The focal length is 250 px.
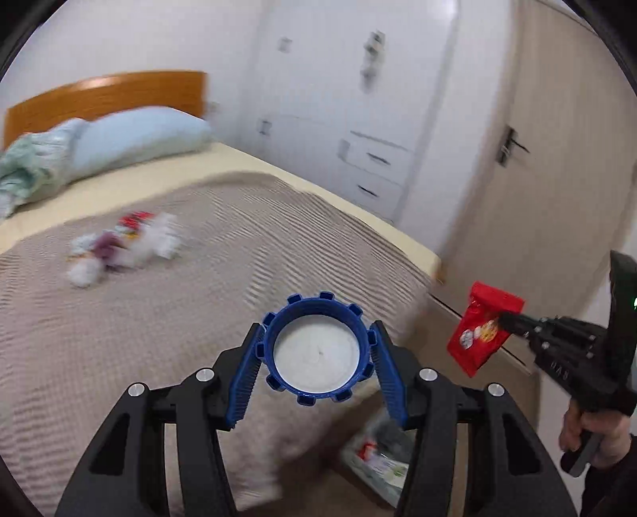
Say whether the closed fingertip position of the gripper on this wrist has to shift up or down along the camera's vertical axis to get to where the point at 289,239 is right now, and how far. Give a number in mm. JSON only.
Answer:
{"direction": "up", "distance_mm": 107}

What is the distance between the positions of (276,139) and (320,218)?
130.9 cm

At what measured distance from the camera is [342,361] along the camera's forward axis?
10.4 centimetres

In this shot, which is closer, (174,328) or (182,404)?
(182,404)

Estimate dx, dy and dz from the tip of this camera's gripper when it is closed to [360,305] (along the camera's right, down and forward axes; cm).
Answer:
(8.5, 3.7, 32.6)

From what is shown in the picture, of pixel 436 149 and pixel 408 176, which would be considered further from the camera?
pixel 408 176

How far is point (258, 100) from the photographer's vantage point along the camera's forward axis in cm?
169.3

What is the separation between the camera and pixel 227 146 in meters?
1.388

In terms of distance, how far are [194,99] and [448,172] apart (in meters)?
1.863

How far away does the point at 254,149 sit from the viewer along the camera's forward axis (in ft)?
6.256

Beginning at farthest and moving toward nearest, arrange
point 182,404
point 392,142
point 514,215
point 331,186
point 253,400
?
point 331,186
point 392,142
point 514,215
point 253,400
point 182,404

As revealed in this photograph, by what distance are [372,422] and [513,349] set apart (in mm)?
1110

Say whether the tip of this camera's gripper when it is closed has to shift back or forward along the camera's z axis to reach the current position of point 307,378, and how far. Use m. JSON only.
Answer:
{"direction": "back", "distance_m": 0.031}

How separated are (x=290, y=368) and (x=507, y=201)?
1.222 m

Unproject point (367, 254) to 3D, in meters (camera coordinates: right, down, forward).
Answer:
(0.136, -0.034, 0.625)

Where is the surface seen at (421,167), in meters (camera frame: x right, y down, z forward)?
(0.543, -0.508, 1.095)

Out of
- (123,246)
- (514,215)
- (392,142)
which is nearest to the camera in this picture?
(123,246)

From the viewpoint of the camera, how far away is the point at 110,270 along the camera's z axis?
0.383 metres

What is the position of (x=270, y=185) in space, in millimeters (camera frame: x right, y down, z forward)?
(-167, -307, 872)

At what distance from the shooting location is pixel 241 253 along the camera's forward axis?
0.532m

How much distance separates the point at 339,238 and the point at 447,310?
92.1 cm

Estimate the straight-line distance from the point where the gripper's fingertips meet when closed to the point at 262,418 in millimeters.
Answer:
205

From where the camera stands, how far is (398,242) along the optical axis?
753 millimetres

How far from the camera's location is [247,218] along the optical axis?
668 millimetres

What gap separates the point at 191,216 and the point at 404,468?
34.23 inches

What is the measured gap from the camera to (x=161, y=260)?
1.482ft

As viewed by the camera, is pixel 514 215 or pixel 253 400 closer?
pixel 253 400
